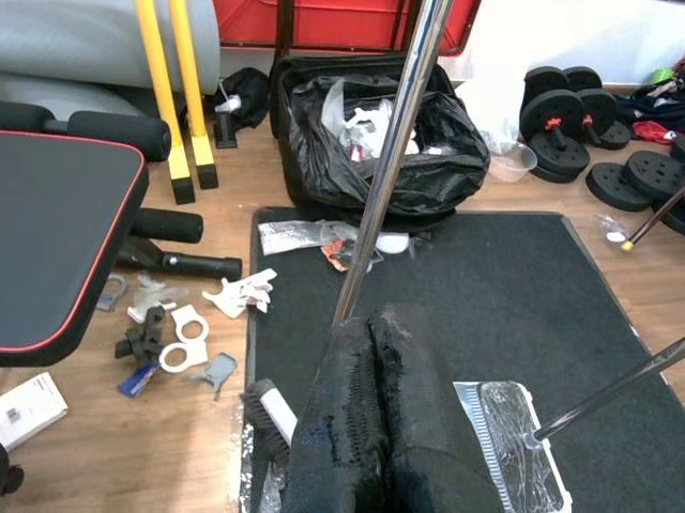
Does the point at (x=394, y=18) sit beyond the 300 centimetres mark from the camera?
no
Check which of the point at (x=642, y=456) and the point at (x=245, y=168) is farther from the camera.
the point at (x=245, y=168)
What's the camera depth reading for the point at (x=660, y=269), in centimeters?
around 112.6 centimetres
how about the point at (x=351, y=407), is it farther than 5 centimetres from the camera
yes
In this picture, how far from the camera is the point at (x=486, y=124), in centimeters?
around 134.1 centimetres
